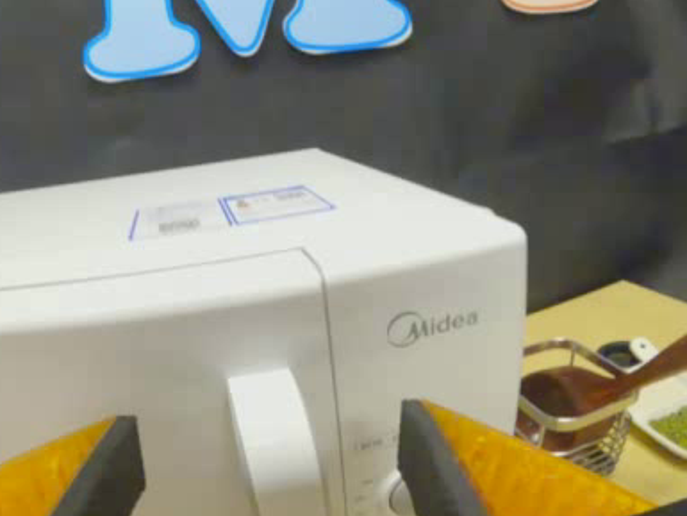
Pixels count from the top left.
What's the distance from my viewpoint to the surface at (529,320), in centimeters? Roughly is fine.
Estimated at 66 cm.
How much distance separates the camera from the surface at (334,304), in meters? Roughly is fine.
Close to 0.18 m.
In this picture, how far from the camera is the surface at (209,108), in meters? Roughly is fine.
Approximately 0.54 m.
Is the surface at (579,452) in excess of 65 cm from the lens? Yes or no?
No.
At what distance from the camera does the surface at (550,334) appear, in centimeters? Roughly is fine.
61 cm.
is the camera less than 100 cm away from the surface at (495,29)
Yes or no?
Yes.
